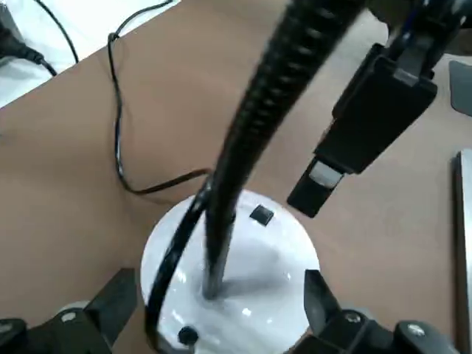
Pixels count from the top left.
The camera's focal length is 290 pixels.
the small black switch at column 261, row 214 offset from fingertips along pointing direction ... 10.0 cm
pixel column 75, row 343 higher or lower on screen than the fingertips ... lower
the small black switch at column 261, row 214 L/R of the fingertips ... right
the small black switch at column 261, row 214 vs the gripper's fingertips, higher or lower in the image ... higher
